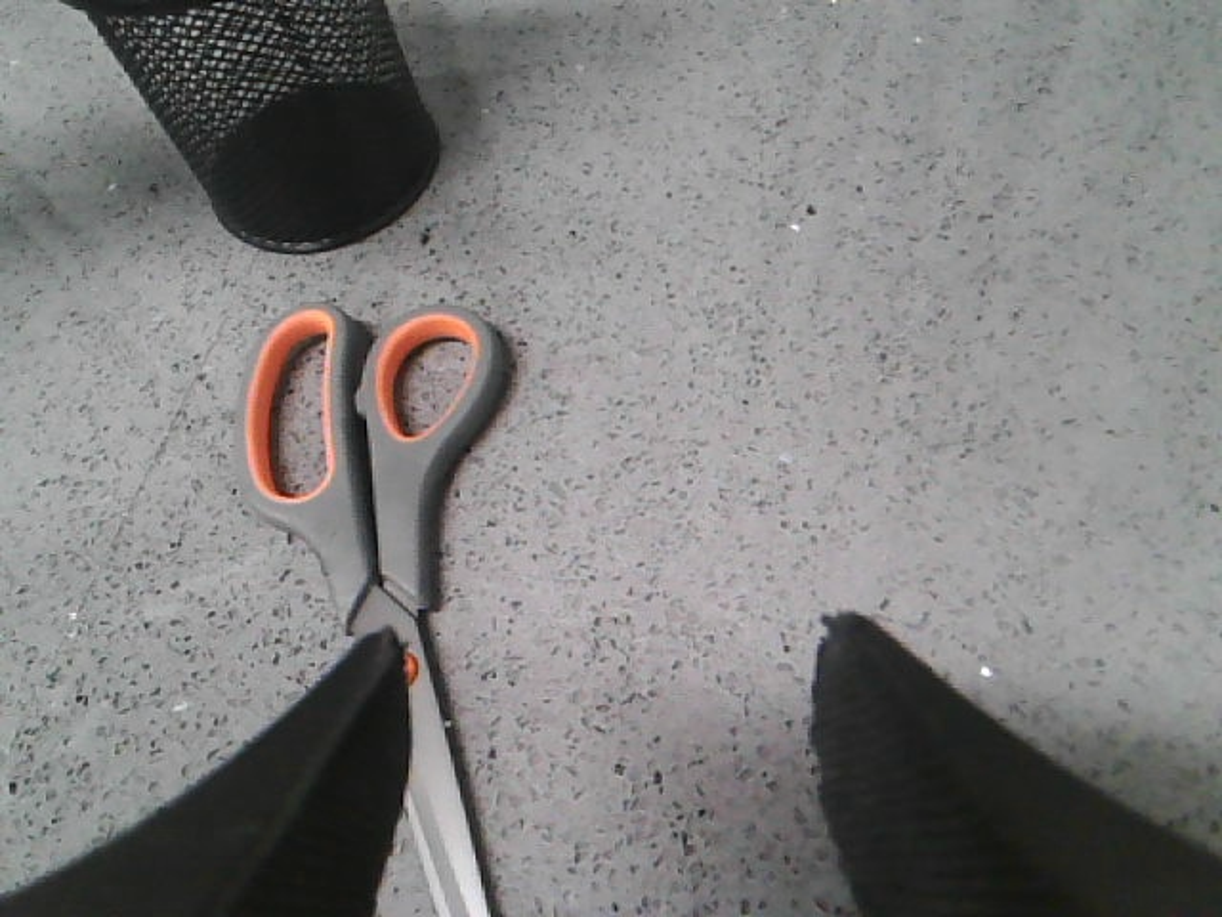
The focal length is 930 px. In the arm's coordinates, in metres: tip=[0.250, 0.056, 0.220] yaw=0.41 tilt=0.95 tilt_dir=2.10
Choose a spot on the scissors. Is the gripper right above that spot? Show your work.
Scissors: pixel (371, 520)
Where the gripper would land: (708, 848)
Offset right in the image: about -0.083 m
Offset up in the image: about 0.083 m
Image right, in the arm's axes = (cos(yaw), sin(yaw)) = (cos(0.41), sin(0.41)) = (0.917, 0.399)
Image up, in the arm's axes = (-sin(yaw), cos(yaw)) = (-0.399, 0.917)
Move = offset right * image right + offset up * image up = -0.083 * (0.917, 0.399) + 0.083 * (-0.399, 0.917) = (-0.109, 0.043) m
Goal = tip + move = (0.250, 0.056) + (-0.109, 0.043) = (0.141, 0.099) m
Distance to move = sqrt((-0.109)^2 + 0.043^2) = 0.117 m
Lined up (within 0.02 m)? 0.117 >= 0.02, so no
